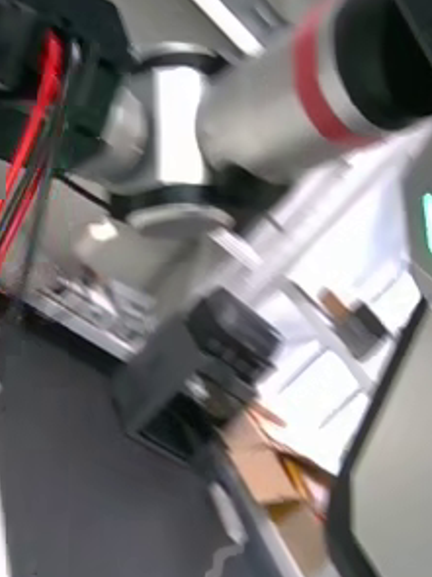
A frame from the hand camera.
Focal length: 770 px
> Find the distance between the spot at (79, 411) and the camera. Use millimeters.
2899
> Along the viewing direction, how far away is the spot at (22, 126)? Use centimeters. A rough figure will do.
28
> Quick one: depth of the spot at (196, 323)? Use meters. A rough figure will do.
3.24
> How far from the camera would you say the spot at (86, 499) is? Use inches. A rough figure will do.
95
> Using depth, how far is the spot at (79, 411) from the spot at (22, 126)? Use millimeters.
2711
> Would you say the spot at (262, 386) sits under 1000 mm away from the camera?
no
